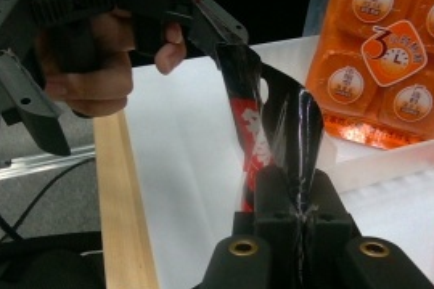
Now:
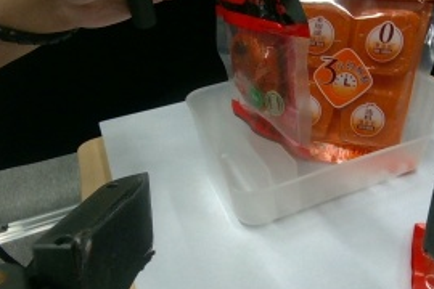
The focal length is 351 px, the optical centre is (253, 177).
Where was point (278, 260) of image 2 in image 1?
hidden
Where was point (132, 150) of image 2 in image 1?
[150, 106]
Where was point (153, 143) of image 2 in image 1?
[173, 101]
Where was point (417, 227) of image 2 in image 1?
out of view
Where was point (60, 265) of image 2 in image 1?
on the gripper
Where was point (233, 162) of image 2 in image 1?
hidden
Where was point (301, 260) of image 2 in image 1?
hidden
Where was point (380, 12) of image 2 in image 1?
out of view
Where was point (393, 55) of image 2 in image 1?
out of view
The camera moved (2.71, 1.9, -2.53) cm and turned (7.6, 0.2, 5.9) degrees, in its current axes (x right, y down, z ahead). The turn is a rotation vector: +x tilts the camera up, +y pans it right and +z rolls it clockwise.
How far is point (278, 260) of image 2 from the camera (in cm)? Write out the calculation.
Same point in image 1: hidden, so can't triangulate
Depth ~ 30.4 cm
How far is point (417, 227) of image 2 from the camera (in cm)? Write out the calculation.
Same point in image 1: out of view, so can't triangulate
Depth ~ 30.6 cm
